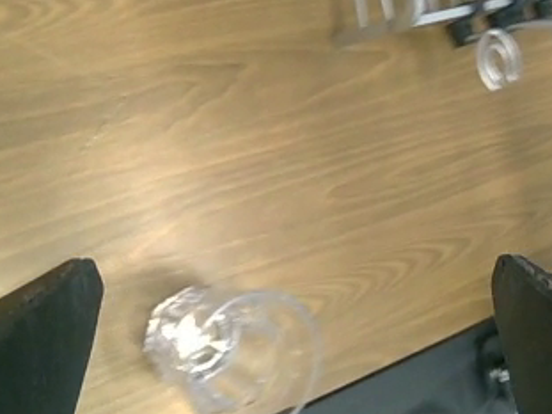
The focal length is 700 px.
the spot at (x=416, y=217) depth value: 56.9 centimeters.
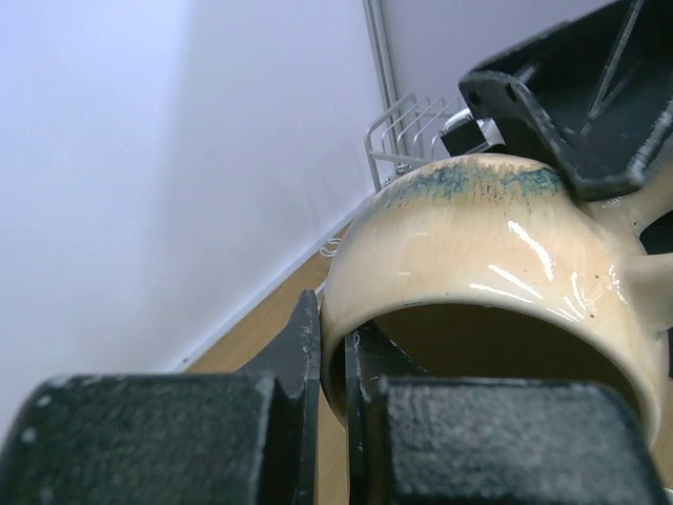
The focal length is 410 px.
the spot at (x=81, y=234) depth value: 55.2 centimeters.
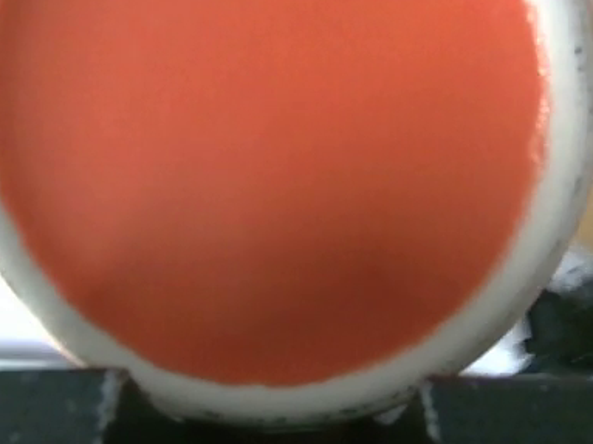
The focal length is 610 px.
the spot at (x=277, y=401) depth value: 6.7 centimeters.
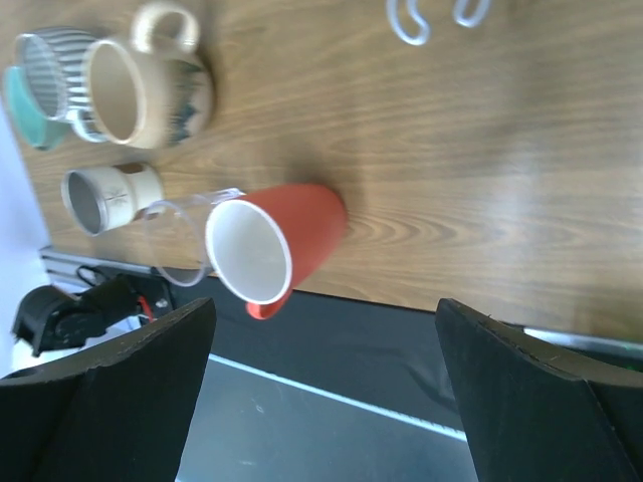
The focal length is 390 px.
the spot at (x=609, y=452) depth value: 6.0 centimeters.
